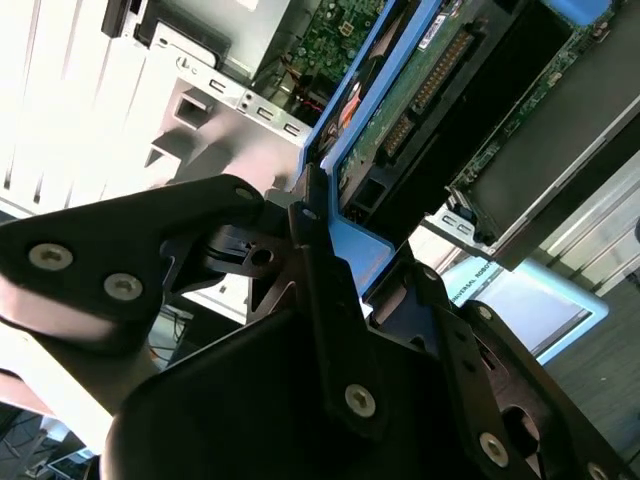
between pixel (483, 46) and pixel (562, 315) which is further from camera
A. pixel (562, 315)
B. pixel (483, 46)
A
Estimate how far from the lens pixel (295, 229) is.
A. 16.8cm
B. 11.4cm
B
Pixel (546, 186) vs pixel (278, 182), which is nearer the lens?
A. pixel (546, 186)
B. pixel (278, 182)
A
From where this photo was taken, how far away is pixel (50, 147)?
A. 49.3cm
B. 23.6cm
A
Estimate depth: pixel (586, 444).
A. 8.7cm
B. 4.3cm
A
